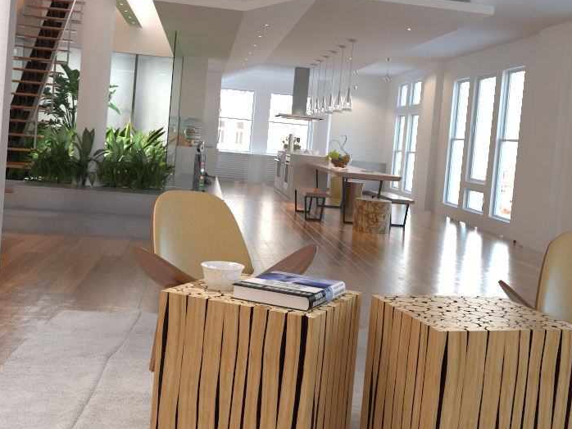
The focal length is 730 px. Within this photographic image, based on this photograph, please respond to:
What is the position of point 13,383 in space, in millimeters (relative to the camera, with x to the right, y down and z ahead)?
(-1069, 661, 2966)

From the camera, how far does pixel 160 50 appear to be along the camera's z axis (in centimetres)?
1220

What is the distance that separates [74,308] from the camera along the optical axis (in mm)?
4218

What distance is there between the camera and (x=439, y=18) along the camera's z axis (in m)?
7.76

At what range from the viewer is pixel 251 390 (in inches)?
92.2

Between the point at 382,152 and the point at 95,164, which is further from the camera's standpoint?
the point at 382,152

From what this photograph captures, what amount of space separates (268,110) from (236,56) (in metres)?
5.57

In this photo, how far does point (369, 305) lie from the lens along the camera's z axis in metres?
4.88

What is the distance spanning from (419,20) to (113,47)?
236 inches

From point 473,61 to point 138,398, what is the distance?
32.1ft

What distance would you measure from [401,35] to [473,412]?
7.57 m

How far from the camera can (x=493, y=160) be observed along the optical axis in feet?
34.0

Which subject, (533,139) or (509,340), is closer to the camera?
(509,340)

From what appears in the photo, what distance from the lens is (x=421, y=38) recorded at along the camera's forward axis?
9303 mm

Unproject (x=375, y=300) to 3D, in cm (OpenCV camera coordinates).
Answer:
(32, 31, 262)

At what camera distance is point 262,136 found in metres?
17.0

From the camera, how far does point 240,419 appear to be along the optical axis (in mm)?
2365

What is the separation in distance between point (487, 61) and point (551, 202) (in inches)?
130

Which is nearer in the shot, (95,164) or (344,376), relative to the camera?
(344,376)

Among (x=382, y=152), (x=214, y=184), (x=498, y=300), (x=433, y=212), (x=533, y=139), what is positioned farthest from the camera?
(x=382, y=152)

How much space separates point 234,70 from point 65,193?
756cm

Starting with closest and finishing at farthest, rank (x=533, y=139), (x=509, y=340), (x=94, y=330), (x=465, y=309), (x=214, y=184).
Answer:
(x=509, y=340) → (x=465, y=309) → (x=94, y=330) → (x=533, y=139) → (x=214, y=184)

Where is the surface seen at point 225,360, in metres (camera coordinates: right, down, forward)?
(-0.19, 0.47, 2.37)
